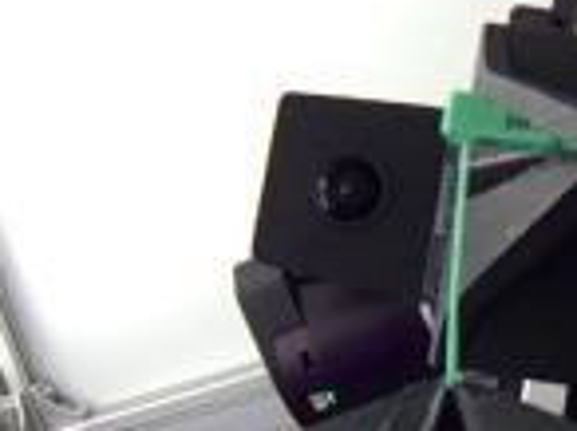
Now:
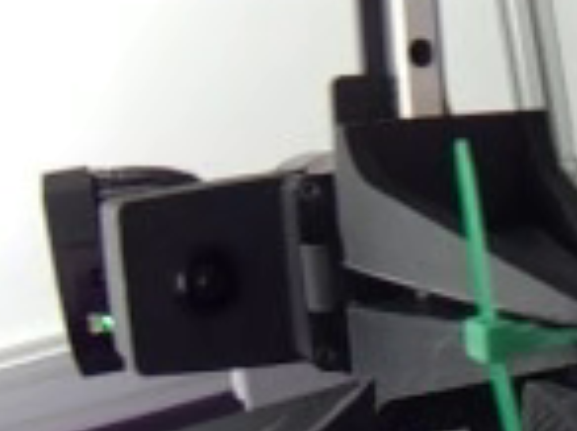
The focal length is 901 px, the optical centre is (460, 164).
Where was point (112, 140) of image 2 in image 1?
hidden
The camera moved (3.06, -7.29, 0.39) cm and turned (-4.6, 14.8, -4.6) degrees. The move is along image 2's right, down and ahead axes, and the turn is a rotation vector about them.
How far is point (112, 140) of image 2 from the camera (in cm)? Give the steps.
Same point in image 1: hidden, so can't triangulate
Estimated depth ≈ 70.5 cm
